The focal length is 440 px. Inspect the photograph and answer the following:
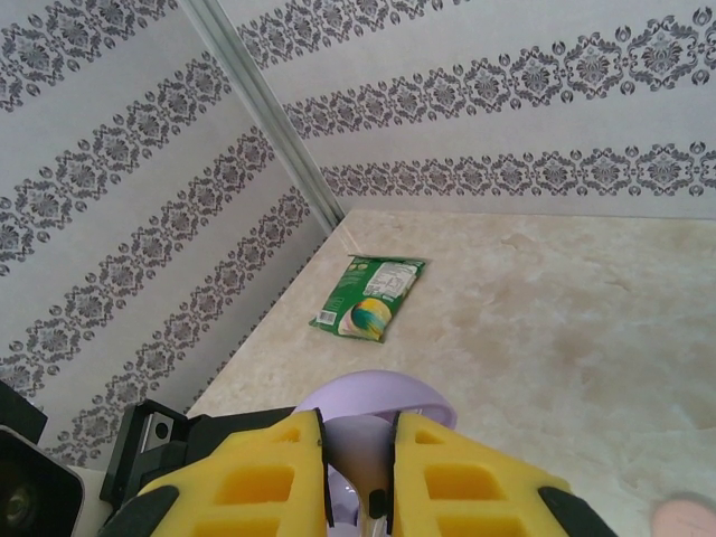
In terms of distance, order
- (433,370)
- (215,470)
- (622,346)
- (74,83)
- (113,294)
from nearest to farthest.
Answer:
(215,470)
(622,346)
(433,370)
(74,83)
(113,294)

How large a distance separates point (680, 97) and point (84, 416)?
82.6 centimetres

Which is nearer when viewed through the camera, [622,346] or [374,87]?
[622,346]

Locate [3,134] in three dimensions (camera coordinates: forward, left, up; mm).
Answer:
(521, 424, 166)

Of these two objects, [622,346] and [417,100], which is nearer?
[622,346]

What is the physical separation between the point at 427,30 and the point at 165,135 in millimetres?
408

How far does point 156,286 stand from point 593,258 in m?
0.618

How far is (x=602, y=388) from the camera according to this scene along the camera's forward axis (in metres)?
0.425

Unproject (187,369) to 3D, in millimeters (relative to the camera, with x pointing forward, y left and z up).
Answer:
(730, 284, -161)

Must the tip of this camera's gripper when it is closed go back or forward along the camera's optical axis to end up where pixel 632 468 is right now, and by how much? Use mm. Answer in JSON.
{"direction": "forward", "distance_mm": 276}

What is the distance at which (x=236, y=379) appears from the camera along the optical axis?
679mm

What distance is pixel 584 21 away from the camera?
0.430 m

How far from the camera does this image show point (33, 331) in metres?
0.565

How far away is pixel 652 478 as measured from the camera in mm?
358

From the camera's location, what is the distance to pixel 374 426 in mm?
88

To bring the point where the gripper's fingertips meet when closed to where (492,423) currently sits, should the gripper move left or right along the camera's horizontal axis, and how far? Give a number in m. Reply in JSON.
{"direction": "right", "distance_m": 0.138}

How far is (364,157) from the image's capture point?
0.754 meters

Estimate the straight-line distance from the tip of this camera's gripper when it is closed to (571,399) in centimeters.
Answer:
40.8

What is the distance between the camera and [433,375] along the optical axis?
1.718ft

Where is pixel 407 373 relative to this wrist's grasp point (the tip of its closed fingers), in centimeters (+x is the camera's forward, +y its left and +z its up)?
(45.0, -6.0, -8.8)

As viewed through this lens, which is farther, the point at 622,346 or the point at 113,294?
the point at 113,294

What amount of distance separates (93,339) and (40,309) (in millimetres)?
79

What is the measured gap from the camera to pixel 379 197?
81.0 centimetres

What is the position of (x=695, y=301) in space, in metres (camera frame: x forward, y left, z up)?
(0.444, -0.344, -0.029)

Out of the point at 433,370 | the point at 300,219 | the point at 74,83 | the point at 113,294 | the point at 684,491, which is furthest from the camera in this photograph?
the point at 300,219

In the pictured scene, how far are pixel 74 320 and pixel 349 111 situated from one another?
0.503 metres

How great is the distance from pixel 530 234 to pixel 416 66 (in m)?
0.275
